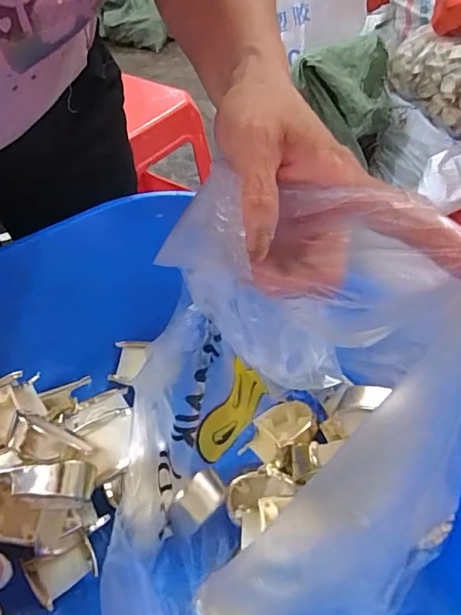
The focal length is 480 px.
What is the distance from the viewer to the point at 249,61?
23.3 centimetres

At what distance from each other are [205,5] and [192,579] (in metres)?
0.420

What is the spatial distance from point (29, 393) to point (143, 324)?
0.147 meters

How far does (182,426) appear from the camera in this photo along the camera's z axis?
0.340 metres

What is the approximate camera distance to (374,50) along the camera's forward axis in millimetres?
1222

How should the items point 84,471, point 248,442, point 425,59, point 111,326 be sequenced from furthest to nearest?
point 425,59
point 111,326
point 248,442
point 84,471

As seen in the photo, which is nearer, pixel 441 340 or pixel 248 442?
pixel 441 340

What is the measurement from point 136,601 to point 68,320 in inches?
11.57

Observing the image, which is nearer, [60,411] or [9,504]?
[9,504]

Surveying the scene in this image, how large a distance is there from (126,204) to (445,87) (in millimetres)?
931

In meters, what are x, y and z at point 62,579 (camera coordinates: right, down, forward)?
(-0.129, 0.206, 0.393)

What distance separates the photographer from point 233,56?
0.809 feet

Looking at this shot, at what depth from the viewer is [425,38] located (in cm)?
115.0

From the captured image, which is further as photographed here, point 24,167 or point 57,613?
point 24,167

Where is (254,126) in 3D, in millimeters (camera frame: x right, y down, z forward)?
(10, -76, 194)

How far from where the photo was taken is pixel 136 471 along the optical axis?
0.335 metres

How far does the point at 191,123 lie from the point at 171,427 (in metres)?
0.815

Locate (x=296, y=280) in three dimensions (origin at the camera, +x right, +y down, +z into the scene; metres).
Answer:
(0.028, -0.012, 0.207)

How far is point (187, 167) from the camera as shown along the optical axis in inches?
65.63

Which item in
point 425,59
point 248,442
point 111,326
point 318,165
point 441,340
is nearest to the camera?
point 318,165

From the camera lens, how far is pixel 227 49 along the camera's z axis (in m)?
0.258

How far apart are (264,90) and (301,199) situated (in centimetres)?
5.5

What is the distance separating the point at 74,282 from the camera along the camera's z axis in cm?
51.5
